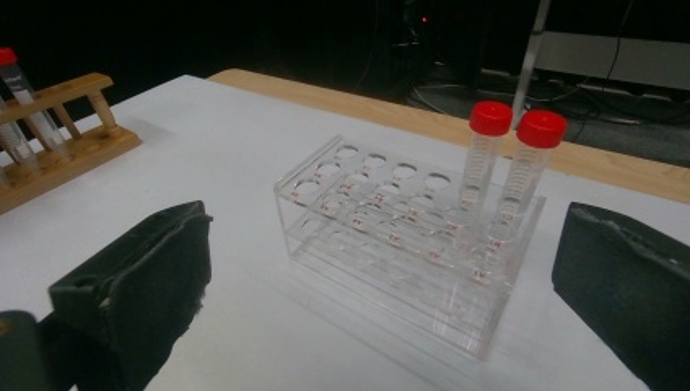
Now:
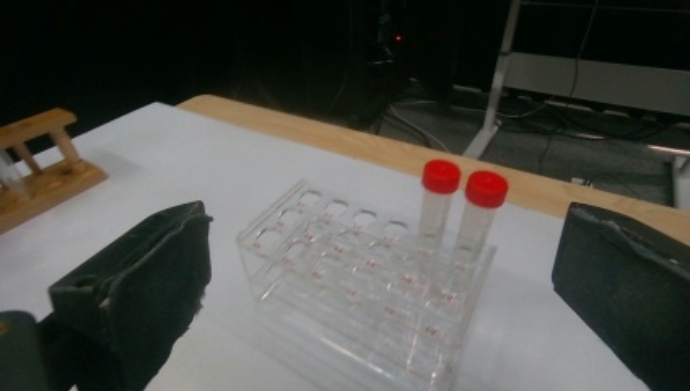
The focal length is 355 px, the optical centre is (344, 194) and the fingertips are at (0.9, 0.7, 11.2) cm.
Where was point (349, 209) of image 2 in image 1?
[387, 163]
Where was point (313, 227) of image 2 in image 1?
[351, 178]
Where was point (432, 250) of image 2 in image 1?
[476, 199]
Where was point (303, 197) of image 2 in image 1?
[339, 152]
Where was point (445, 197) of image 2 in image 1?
[493, 141]
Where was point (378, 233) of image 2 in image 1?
[418, 185]
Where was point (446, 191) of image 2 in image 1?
[496, 133]
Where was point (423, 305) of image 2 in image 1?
[468, 254]
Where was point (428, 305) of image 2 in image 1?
[474, 253]
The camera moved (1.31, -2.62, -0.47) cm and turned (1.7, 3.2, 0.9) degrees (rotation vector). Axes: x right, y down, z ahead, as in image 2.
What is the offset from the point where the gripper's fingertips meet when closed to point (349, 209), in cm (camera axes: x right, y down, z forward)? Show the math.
Match in image 1: (387, 163)
Lens distortion: small
Without the rotation = (387, 163) rotated by (-1.7, -3.2, -0.9) degrees = (367, 173)
Disparity in y = 173 - 209 = -36 px
Pixels from centre = 173 - 194 = -21 px
Depth = (focal length * move down - pixels from centre * move ahead) / disparity = (355 * (-2.62) - (-21) * (-0.47)) / (-36) = (-930.1 - 9.87) / (-36) = -939.97 / (-36) = 26.1 cm
Right of the camera = (x - centre x) * depth / focal length = (349 - 344) * 26.1 / 355 = 0.4 cm
Down from the camera = (y - centre y) * depth / focal length = (209 - 194) * 26.1 / 355 = 1.1 cm
Offset = (right, down, depth) - fingertips = (0.4, 1.1, 26.1) - (0.9, 0.7, 11.2) = (-0.5, 0.4, 14.9) cm
Would the fingertips close on that exact spot? no
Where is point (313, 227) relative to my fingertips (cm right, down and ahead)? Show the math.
Match in image 1: (351, 178)
Lens distortion: small
Without the rotation = (351, 178) rotated by (-1.7, -3.2, -0.9) degrees = (331, 189)
Disparity in y = 189 - 227 = -38 px
Pixels from centre = 189 - 194 = -5 px
Depth = (focal length * move down - pixels from centre * move ahead) / disparity = (355 * (-2.62) - (-5) * (-0.47)) / (-38) = (-930.1 - 2.35) / (-38) = -932.45 / (-38) = 24.5 cm
Right of the camera = (x - centre x) * depth / focal length = (313 - 344) * 24.5 / 355 = -2.1 cm
Down from the camera = (y - centre y) * depth / focal length = (227 - 194) * 24.5 / 355 = 2.3 cm
Offset = (right, down, depth) - fingertips = (-2.1, 2.3, 24.5) - (0.9, 0.7, 11.2) = (-3.0, 1.6, 13.3) cm
Would the fingertips close on that exact spot? no
